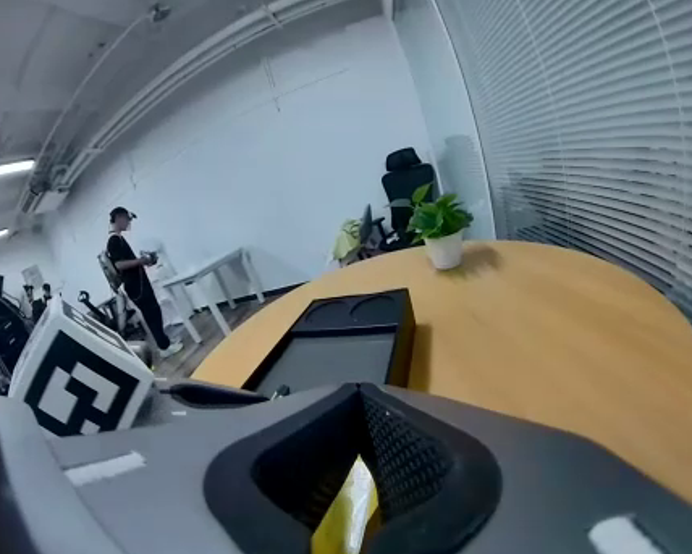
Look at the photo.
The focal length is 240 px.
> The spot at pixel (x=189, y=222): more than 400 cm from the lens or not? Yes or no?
No
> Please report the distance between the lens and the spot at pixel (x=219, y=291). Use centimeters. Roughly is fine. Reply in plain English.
From where the picture was taken, the spot at pixel (x=219, y=291) is about 322 cm away.
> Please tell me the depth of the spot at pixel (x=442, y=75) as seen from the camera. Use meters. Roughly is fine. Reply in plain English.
The z-distance from the camera to the spot at pixel (x=442, y=75) is 1.06 m.
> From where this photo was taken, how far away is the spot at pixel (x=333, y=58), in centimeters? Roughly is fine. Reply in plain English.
In this image, the depth of the spot at pixel (x=333, y=58) is roughly 190 cm.
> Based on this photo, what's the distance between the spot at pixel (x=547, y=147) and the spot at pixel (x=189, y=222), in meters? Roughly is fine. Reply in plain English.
The vector from the spot at pixel (x=547, y=147) to the spot at pixel (x=189, y=222) has a length of 3.53 m.
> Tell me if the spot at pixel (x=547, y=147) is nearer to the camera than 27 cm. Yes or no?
No
